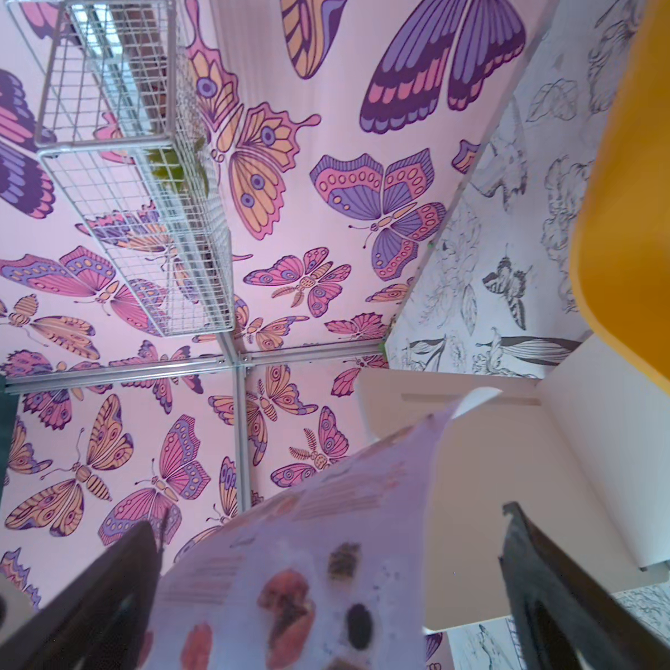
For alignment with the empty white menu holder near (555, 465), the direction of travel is right.
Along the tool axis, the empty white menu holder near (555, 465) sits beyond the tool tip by 0.175 metres.
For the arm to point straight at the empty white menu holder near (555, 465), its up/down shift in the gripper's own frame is 0.150 metres down.
